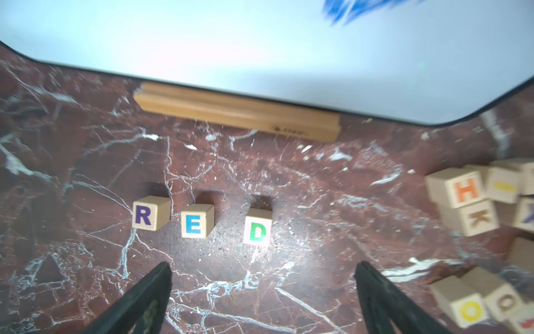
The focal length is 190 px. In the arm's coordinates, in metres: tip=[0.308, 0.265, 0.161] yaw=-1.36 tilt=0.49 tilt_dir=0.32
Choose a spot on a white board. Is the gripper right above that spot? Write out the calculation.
White board: pixel (260, 57)
Where the gripper would land: (269, 213)
Error right in the picture ≈ -0.006 m
Error up in the picture ≈ 0.124 m
Picture right, in the arm's axes = (cos(yaw), sin(yaw)) = (cos(-1.36), sin(-1.36)) = (0.209, -0.978)
Picture up, in the arm's axes = (-sin(yaw), cos(yaw)) = (0.978, 0.209)
Move = error right × picture right + error up × picture up = -0.006 × (0.209, -0.978) + 0.124 × (0.978, 0.209) = (0.120, 0.032) m
Target = tip + move = (0.308, 0.265) + (0.120, 0.032) = (0.428, 0.297) m
Distance to move = √(0.120² + 0.032²) = 0.124 m
Lined up (within 0.02 m)? 0.124 ≥ 0.02, so no
